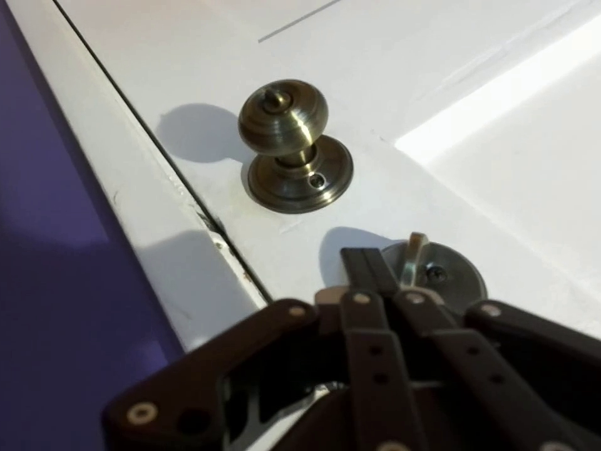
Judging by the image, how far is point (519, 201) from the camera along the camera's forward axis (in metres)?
0.303

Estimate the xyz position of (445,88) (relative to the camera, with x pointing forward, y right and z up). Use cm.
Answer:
(33.7, 10.3, 9.8)

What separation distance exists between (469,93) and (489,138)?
35mm

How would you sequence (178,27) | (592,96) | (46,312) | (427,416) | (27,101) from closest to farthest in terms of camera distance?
1. (427,416)
2. (46,312)
3. (592,96)
4. (27,101)
5. (178,27)

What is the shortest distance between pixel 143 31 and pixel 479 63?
315 mm

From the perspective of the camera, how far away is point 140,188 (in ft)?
0.963

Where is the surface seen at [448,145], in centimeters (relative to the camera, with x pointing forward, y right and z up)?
(33.7, 10.6, 5.7)

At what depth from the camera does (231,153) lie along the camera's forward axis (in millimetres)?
324

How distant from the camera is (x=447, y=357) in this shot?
0.097 m

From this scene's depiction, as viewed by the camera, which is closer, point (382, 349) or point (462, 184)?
point (382, 349)

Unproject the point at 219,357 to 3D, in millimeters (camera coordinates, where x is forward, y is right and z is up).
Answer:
(100, -18, -29)

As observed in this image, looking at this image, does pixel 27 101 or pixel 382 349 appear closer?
pixel 382 349

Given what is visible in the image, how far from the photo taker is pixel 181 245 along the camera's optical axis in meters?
0.261

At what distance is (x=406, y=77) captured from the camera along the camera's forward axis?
351 millimetres

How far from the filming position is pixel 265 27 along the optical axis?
42.8 centimetres

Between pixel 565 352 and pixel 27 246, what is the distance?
1.048ft

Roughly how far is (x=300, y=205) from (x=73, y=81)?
0.815ft

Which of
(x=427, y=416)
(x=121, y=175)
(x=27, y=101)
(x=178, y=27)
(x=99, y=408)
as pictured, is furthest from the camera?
(x=178, y=27)

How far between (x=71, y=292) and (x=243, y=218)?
11.8cm

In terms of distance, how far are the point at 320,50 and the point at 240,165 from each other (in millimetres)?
143

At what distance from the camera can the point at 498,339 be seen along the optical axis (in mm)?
116

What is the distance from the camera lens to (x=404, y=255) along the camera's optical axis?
0.786 ft

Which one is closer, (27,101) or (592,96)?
(592,96)
